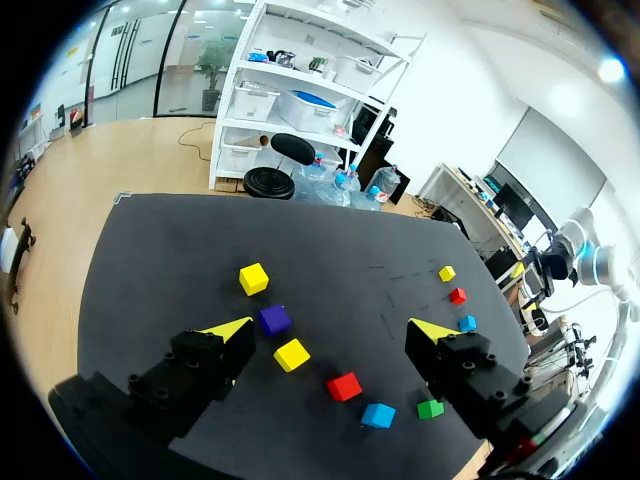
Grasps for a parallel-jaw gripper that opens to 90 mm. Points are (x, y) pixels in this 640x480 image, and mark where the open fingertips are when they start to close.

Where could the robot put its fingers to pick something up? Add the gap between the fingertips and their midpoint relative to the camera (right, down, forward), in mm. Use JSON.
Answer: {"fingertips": [[272, 374], [308, 345]], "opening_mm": 65, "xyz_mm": [-49, 147, 235]}

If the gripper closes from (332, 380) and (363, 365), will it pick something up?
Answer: No

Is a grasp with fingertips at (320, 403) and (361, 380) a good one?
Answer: Yes

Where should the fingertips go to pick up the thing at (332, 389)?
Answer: [[327, 370], [353, 404]]

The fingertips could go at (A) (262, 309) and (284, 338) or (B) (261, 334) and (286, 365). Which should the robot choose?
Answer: A

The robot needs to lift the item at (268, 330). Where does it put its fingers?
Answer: [[247, 313], [297, 329]]

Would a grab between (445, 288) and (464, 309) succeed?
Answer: Yes

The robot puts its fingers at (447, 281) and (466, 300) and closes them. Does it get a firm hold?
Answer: No

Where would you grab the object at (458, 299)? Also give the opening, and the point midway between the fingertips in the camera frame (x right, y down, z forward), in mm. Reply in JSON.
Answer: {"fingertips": [[449, 289], [461, 307]], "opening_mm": 60, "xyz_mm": [324, 140, 461]}

